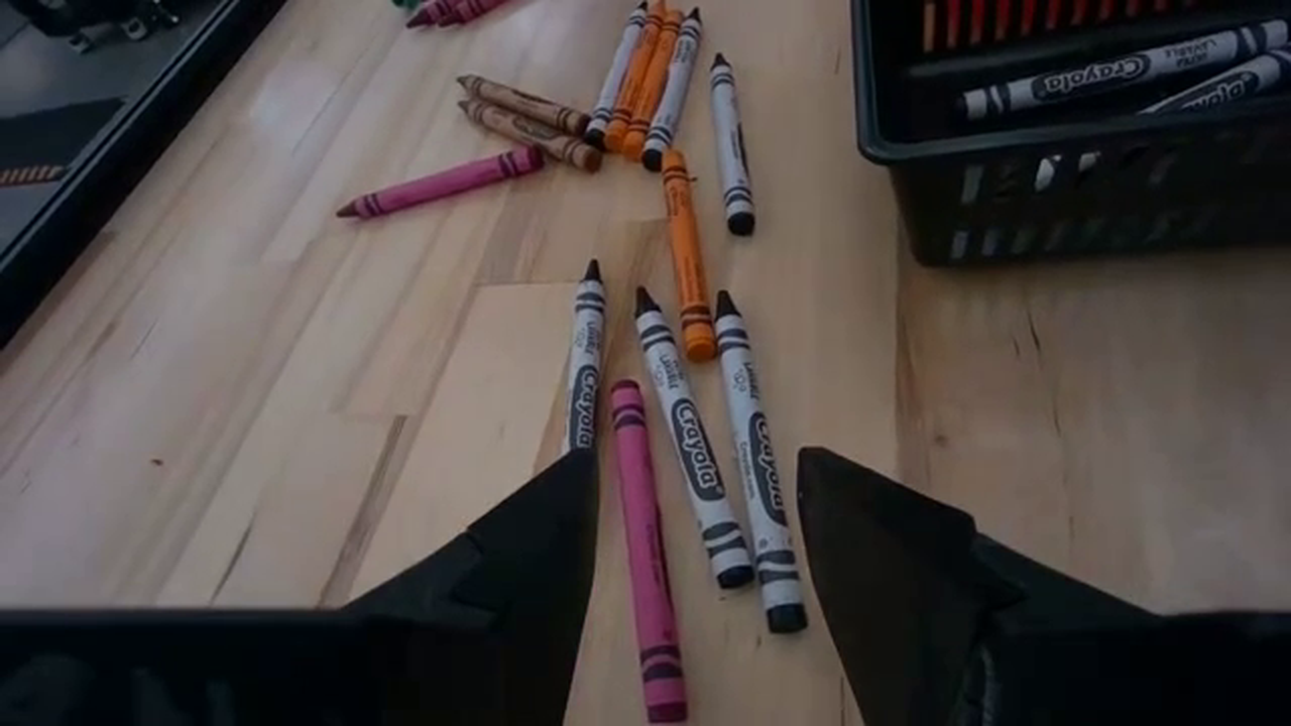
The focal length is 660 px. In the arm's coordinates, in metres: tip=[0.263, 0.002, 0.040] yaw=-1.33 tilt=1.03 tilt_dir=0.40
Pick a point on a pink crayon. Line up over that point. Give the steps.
Pink crayon: pixel (646, 545)
Where the gripper would land: (749, 571)
Error right in the picture ≈ -0.023 m
Error up in the picture ≈ 0.010 m
Picture right, in the arm's axes = (cos(yaw), sin(yaw)) = (cos(-1.33), sin(-1.33)) = (0.238, -0.971)
Picture up, in the arm's axes = (-sin(yaw), cos(yaw)) = (0.971, 0.238)
Move = error right * picture right + error up * picture up = -0.023 * (0.238, -0.971) + 0.010 * (0.971, 0.238) = (0.004, 0.025) m
Target = tip + move = (0.263, 0.002) + (0.004, 0.025) = (0.267, 0.027) m
Length of the move = sqrt(0.004^2 + 0.025^2) = 0.025 m
Lined up before the move (within 0.02 m)? 0.025 >= 0.02, so no
